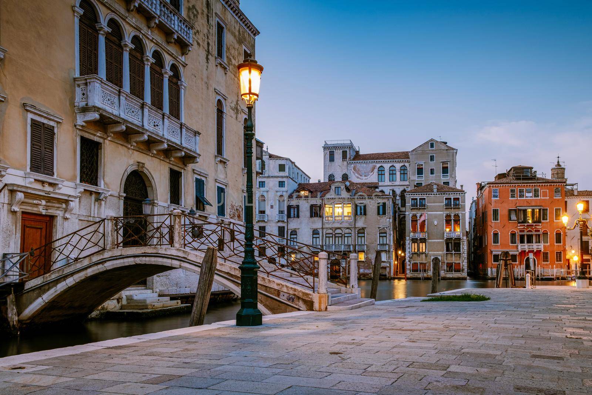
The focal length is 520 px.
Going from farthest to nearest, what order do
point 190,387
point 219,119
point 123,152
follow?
point 219,119 > point 123,152 > point 190,387

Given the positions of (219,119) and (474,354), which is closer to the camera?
(474,354)

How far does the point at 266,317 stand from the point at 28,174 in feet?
24.2

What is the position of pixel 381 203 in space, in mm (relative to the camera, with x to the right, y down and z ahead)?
(9546, 660, 57906)

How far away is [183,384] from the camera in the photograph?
170 inches

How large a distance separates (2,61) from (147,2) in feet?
21.2

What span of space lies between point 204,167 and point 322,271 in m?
11.5

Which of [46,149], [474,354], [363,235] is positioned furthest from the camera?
[363,235]

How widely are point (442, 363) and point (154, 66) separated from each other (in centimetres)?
1660

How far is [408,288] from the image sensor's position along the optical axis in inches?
1638

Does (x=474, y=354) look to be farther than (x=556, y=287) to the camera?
No

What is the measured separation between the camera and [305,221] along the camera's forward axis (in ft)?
195

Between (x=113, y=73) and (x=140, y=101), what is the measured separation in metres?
1.19

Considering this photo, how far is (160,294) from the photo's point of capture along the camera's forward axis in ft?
63.8

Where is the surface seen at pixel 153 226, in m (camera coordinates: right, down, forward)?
(-4.59, 0.94, 16.73)

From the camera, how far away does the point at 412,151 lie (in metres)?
64.4

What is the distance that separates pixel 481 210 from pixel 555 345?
6370 centimetres

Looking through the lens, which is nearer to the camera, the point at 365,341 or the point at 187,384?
the point at 187,384

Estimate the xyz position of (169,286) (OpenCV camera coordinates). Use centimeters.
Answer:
(-488, 343, 2000)

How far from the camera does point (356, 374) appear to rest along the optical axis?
4.62 m

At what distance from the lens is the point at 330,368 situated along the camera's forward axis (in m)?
4.89

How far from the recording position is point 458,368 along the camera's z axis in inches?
195

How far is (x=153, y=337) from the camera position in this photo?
286 inches
